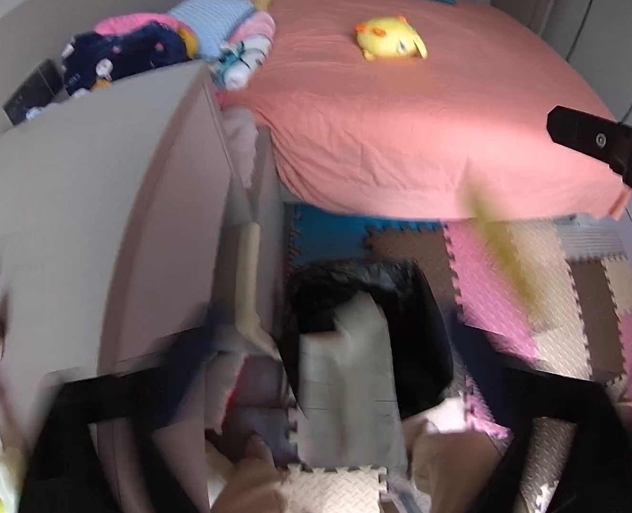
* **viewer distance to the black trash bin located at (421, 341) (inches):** 26.9
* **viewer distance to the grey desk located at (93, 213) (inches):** 6.6
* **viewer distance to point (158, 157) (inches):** 7.6
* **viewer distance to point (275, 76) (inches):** 26.7
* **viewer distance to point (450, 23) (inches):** 36.6
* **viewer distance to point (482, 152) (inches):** 27.2
